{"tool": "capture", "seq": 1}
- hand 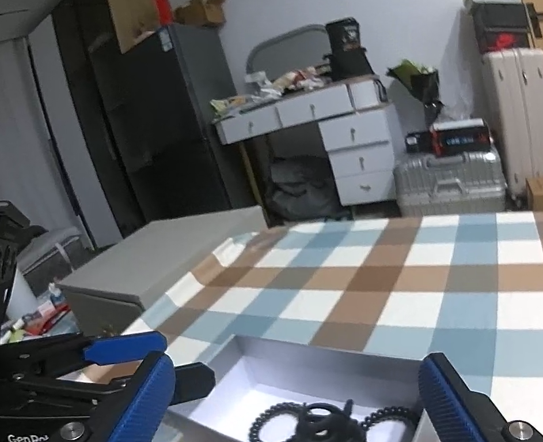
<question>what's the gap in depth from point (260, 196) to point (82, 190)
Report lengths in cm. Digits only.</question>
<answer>65</answer>
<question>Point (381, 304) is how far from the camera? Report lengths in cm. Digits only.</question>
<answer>38</answer>
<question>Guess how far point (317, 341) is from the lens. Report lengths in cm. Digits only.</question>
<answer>35</answer>
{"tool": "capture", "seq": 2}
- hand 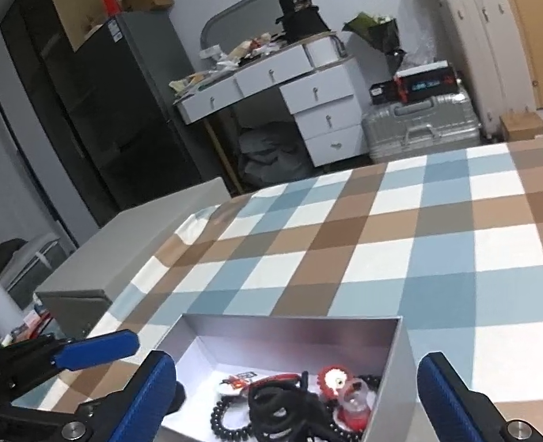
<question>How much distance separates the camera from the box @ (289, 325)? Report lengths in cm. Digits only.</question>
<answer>22</answer>
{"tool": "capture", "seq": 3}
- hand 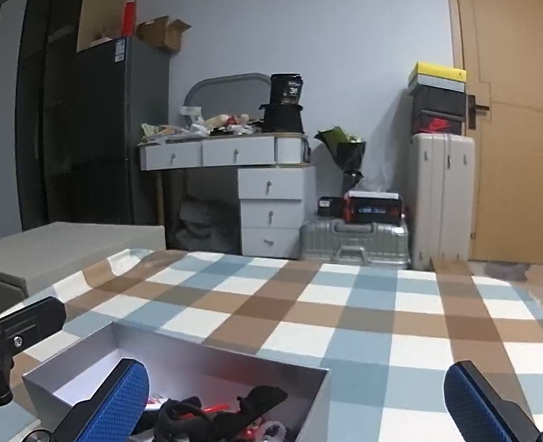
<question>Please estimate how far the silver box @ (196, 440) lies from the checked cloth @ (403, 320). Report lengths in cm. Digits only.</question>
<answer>29</answer>
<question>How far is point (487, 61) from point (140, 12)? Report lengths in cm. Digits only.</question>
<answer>246</answer>
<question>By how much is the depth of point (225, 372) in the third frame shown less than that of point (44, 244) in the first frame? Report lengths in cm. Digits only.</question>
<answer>146</answer>
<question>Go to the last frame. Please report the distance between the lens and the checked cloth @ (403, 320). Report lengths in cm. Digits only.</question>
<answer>38</answer>
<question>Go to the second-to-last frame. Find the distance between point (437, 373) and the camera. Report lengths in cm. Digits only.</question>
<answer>8</answer>
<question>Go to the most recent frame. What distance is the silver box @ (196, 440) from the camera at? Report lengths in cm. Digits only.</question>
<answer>17</answer>
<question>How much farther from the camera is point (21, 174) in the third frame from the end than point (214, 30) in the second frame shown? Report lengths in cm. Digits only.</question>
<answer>72</answer>
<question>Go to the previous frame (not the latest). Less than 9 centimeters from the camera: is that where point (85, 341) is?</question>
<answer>No</answer>
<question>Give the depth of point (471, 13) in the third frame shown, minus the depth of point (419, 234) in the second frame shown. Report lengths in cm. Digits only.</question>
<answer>135</answer>
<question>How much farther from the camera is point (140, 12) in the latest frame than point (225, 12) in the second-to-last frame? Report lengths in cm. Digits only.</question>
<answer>38</answer>
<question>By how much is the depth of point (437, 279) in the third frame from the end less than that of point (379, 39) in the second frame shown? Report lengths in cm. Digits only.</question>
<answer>120</answer>
